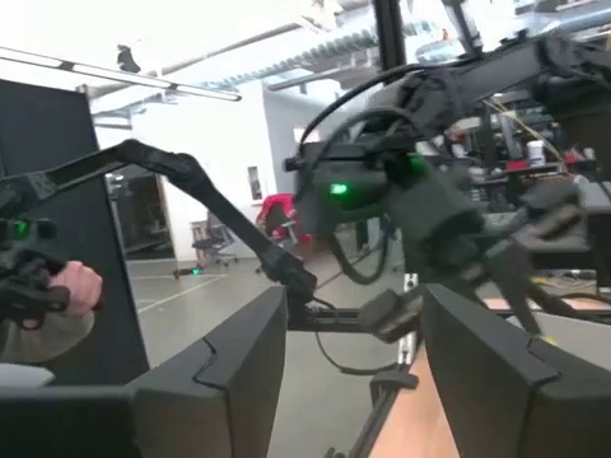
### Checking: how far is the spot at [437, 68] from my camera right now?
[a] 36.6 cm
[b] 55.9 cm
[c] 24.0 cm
[a] 36.6 cm

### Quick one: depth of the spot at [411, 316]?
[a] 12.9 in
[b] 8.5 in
[a] 12.9 in

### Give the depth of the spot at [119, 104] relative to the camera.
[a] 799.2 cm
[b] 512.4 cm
[b] 512.4 cm

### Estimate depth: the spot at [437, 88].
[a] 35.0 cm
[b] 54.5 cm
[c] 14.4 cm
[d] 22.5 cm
[a] 35.0 cm

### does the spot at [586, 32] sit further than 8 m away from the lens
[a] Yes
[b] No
[b] No

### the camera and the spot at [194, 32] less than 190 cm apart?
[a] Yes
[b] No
[b] No

